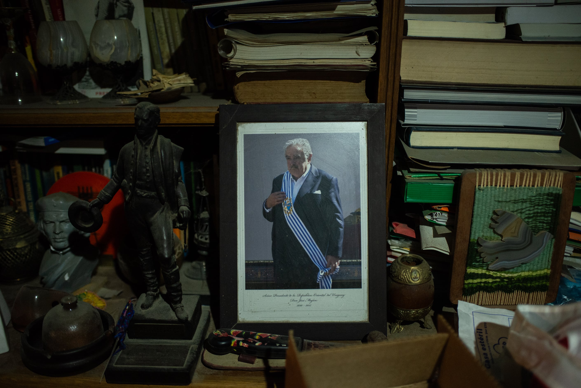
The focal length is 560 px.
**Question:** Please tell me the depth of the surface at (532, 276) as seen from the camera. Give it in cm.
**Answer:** Roughly 87.2 centimeters.

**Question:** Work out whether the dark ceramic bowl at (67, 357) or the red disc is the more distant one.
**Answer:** That's the red disc.

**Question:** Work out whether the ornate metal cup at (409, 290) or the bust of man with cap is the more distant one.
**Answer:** My answer is the bust of man with cap.

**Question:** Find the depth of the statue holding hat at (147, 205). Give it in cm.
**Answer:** I'd estimate 81.7 centimeters.

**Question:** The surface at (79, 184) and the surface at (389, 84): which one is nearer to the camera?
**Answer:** Pretty sure it's the surface at (389, 84).

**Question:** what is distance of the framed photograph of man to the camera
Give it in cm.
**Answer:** About 86.6 centimeters.

